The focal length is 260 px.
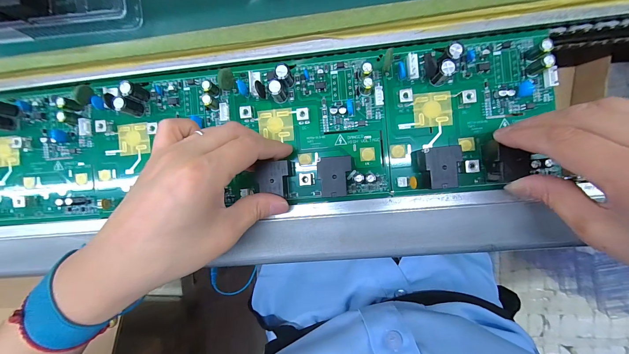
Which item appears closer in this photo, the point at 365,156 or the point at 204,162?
the point at 204,162

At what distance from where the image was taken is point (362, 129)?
0.728ft

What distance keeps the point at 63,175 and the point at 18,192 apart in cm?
4.4

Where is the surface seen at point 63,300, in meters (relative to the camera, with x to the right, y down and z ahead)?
(-0.132, 0.065, 0.139)

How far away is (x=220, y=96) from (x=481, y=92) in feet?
0.717

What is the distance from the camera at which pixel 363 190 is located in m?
0.223

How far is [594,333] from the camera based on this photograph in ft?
2.127

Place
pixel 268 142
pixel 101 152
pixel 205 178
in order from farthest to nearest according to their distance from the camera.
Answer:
pixel 101 152, pixel 268 142, pixel 205 178

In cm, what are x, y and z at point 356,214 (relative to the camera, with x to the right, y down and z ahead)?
(3.4, 3.0, 21.4)

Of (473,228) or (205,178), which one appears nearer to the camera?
(205,178)

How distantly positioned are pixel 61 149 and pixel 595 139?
0.396 meters

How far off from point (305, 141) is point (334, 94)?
0.046 m

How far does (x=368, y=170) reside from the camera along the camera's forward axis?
0.222 meters

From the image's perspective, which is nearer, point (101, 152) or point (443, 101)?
point (443, 101)

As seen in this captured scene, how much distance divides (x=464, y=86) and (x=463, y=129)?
0.034m

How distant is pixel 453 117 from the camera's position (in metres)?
0.217

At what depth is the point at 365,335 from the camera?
18.6 centimetres

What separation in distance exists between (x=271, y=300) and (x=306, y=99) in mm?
287

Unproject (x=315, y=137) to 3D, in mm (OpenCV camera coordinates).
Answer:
(1, -34, 226)

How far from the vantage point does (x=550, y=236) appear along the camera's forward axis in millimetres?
191

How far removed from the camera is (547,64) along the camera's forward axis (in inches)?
7.63

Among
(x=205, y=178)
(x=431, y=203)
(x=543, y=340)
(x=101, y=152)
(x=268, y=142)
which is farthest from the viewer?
(x=543, y=340)

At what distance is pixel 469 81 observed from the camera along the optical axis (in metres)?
0.213
